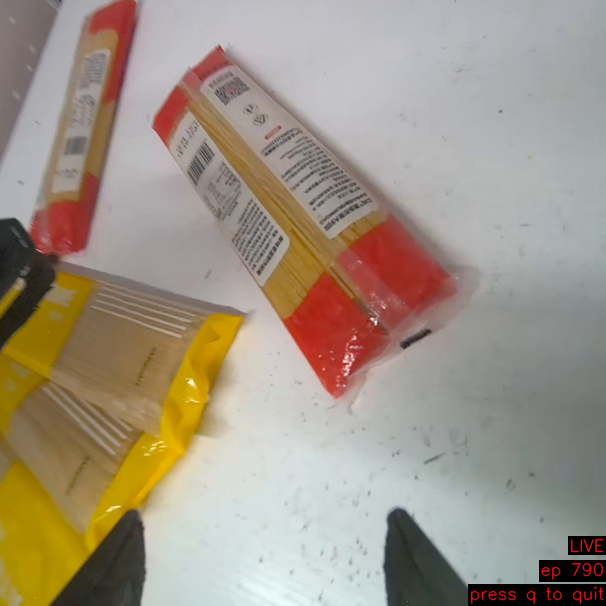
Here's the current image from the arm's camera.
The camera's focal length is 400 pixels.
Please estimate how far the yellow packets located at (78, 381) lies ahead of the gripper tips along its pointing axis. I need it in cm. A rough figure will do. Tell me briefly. Estimated 18 cm.
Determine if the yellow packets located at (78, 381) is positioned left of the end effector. Yes.
